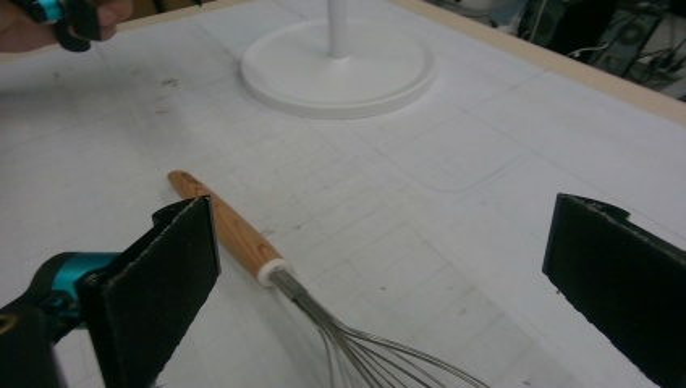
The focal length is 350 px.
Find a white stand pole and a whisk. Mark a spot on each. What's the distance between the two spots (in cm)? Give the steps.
White stand pole: at (348, 76), depth ≈ 35.1 cm
Whisk: at (387, 364), depth ≈ 17.2 cm
Difference in the image plane ≈ 20.1 cm
Depth difference = 35.1 − 17.2 = 17.9 cm
Straight-line distance = √(difference in the image plane² + depth difference²) = √(20.1² + 17.9²) = 26.9 cm
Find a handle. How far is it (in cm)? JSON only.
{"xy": [253, 253], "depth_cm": 19.1}
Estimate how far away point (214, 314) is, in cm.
19.2
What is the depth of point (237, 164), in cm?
27.7
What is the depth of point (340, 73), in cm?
35.5
